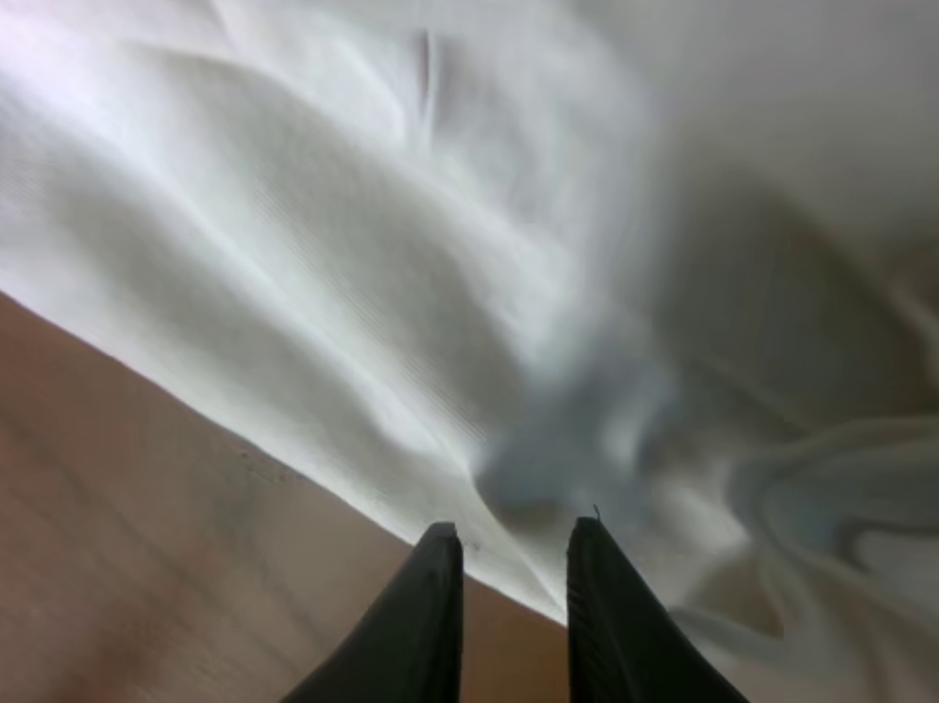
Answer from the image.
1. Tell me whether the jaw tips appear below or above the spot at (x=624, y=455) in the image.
below
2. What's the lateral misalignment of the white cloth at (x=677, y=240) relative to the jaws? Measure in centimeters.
2.1 centimeters right
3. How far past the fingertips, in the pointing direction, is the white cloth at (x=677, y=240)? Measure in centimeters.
1.1 centimeters
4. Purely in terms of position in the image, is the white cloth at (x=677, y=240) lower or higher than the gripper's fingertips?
higher
